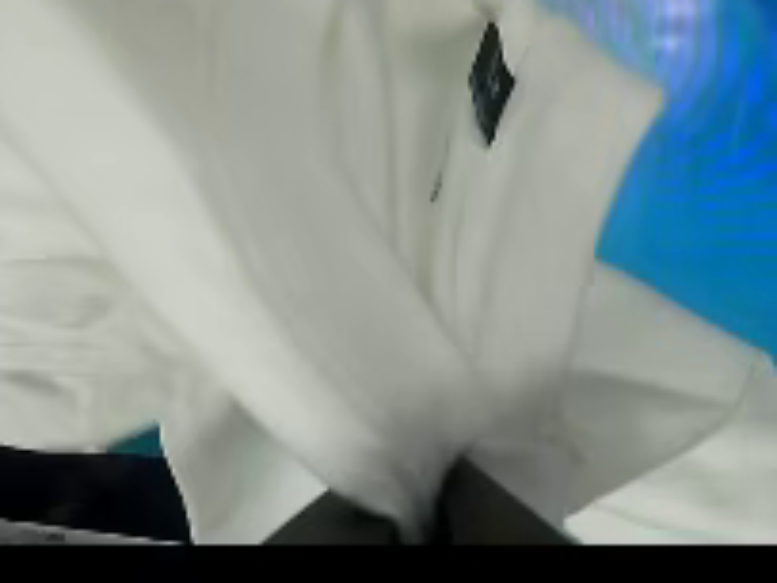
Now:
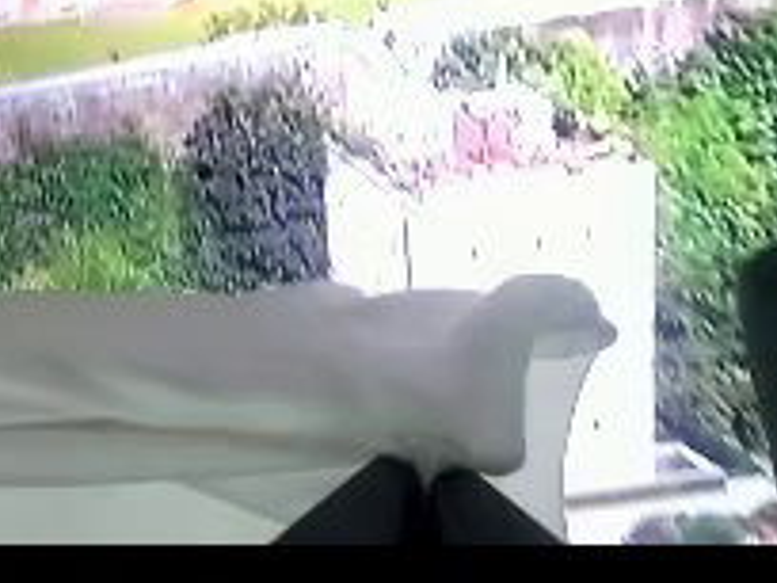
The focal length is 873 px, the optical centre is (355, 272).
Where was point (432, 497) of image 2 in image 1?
on the gripper
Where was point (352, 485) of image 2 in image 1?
on the gripper
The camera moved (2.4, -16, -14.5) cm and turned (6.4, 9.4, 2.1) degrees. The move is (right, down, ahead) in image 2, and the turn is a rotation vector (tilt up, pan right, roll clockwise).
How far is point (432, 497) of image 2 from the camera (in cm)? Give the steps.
In image 1: it moves with the camera, so can't triangulate
Depth ~ 14.1 cm
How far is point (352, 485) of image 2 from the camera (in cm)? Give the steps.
In image 1: it moves with the camera, so can't triangulate
Depth ~ 13.8 cm
